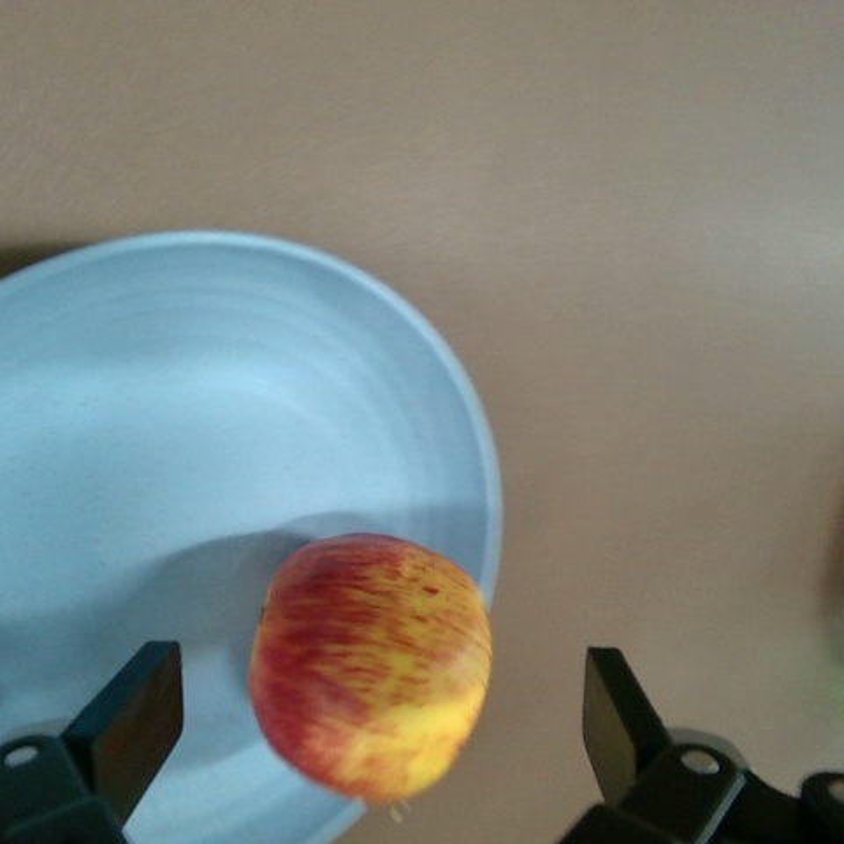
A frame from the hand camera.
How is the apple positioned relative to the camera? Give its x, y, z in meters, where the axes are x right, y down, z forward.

(-0.014, 0.059, 0.171)

